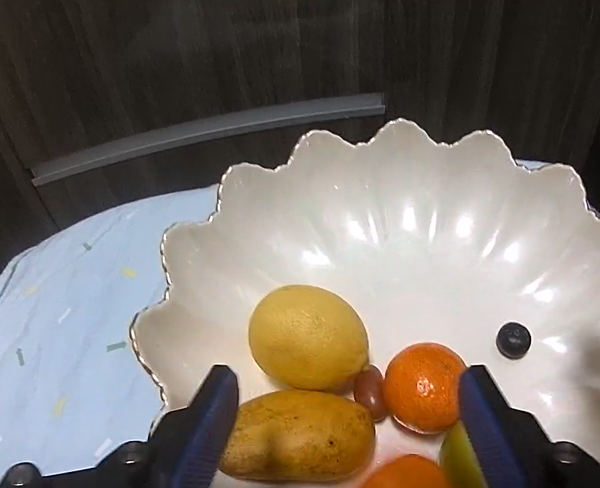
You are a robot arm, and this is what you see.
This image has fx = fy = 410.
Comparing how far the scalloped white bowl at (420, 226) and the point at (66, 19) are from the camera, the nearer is the scalloped white bowl at (420, 226).
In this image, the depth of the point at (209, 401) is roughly 9.4 cm.
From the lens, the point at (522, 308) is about 23.3 cm away.
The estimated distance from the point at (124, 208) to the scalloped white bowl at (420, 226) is 26.3 cm.
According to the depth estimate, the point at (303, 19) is 48.2 cm from the camera.
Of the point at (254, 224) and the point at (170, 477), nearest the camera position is the point at (170, 477).
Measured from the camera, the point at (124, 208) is 36.2 cm away.
